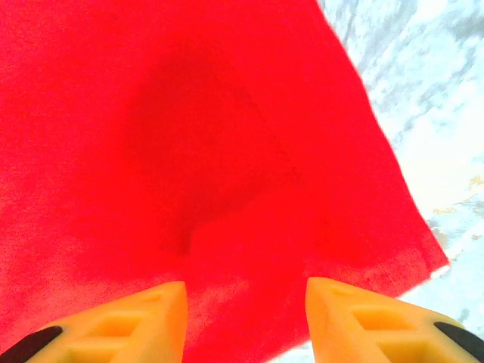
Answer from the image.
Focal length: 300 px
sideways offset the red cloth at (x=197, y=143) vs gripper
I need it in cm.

Left: 1.6 cm.

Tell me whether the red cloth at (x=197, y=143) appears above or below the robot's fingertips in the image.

Above.

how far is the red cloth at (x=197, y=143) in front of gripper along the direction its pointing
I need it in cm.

2.8 cm.

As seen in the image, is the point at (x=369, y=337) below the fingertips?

Yes.

